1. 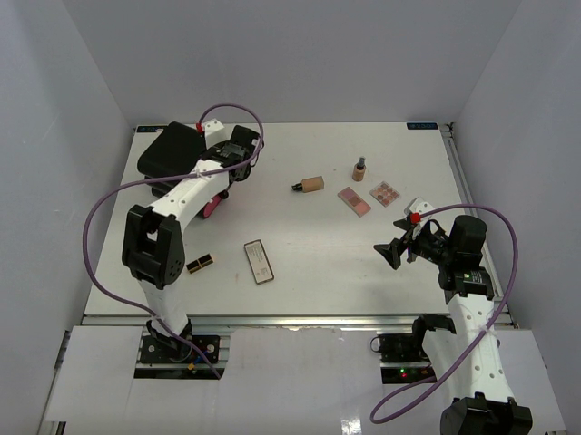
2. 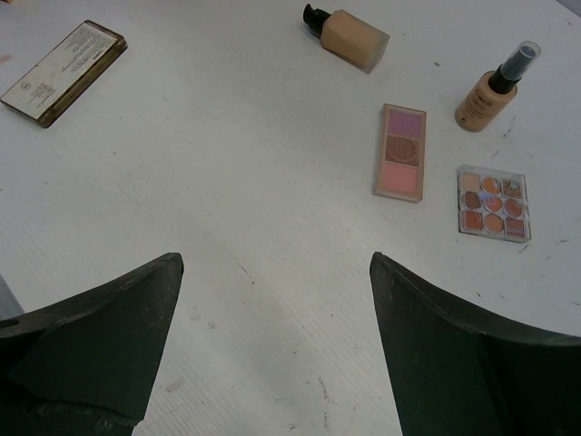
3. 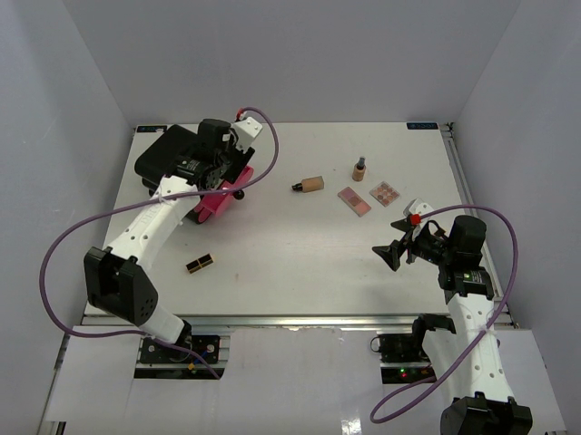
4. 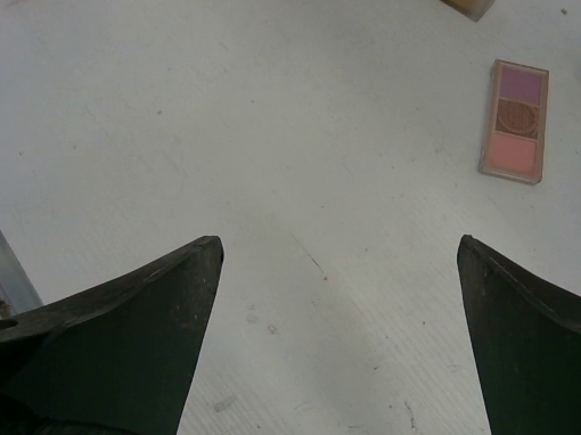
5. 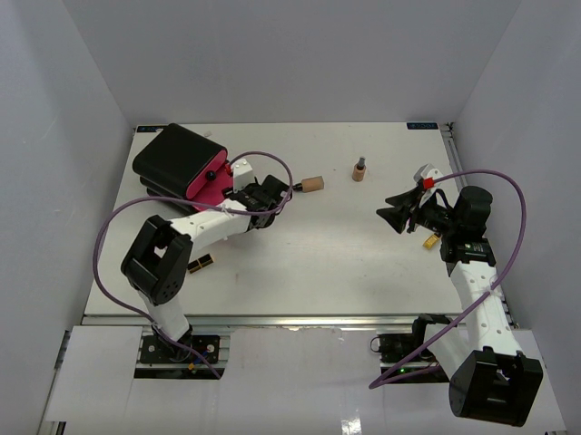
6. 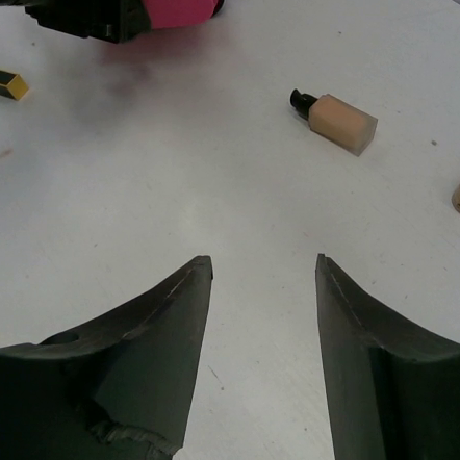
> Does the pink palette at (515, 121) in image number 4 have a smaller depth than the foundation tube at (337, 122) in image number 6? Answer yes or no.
Yes.
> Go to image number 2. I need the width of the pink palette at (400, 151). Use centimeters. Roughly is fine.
Approx. 4 centimeters.
